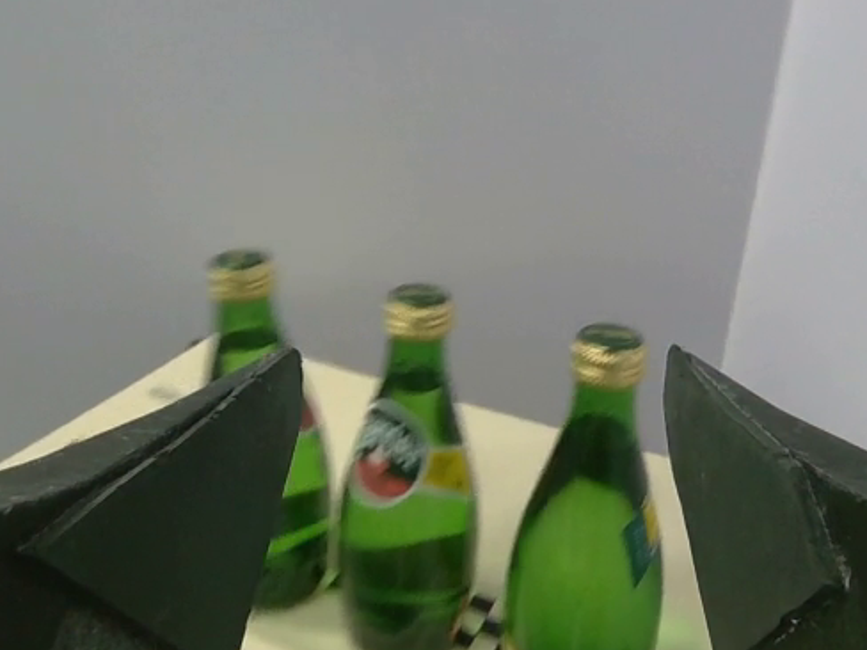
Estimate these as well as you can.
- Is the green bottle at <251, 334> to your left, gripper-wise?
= yes
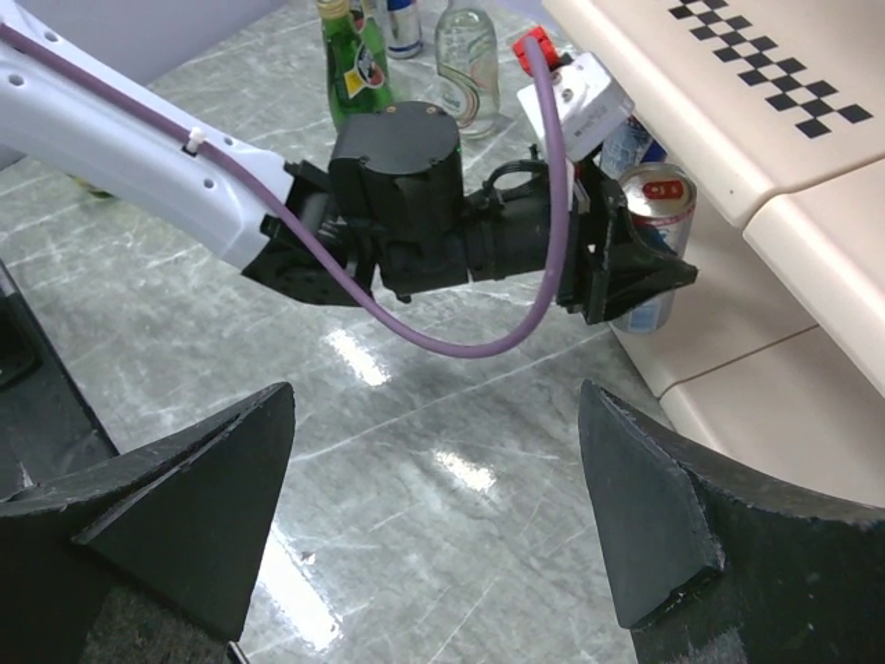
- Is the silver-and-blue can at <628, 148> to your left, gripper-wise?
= no
